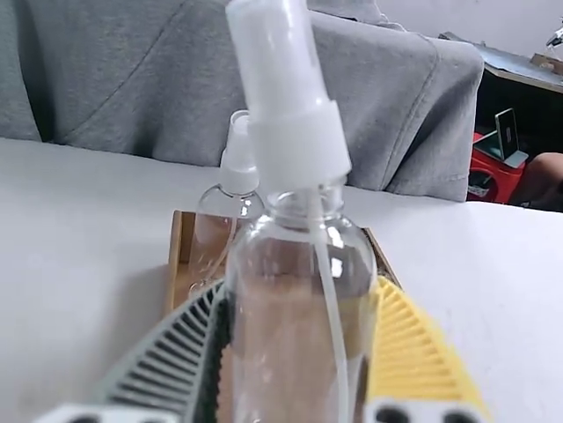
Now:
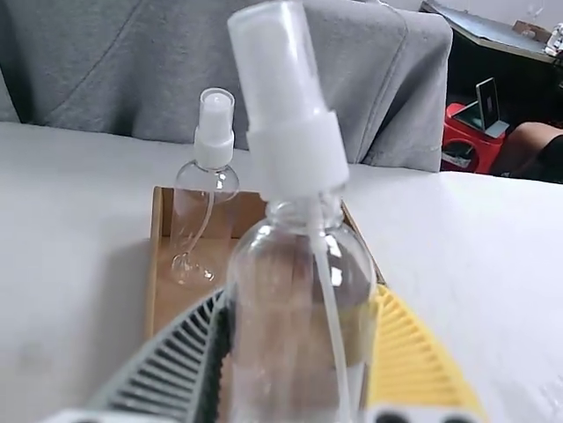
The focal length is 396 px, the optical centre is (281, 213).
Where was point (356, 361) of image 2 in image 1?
moved
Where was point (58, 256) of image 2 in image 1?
[71, 282]
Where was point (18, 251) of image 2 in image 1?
[30, 275]
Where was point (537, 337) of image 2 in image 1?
out of view
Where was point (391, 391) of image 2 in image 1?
on the gripper
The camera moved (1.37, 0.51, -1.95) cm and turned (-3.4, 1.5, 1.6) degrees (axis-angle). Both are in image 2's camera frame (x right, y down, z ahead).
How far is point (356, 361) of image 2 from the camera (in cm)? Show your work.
In image 1: it moved, so can't triangulate
Estimated depth ≈ 11.0 cm
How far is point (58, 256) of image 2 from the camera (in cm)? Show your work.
In image 1: (71, 282)
Lens distortion: small
With the camera's turn undone = (71, 282) rotated by (3.4, -1.5, -1.6) degrees = (61, 265)
Disparity in y = 265 - 256 = 9 px, too small to triangulate
Estimated depth ≈ 36.4 cm
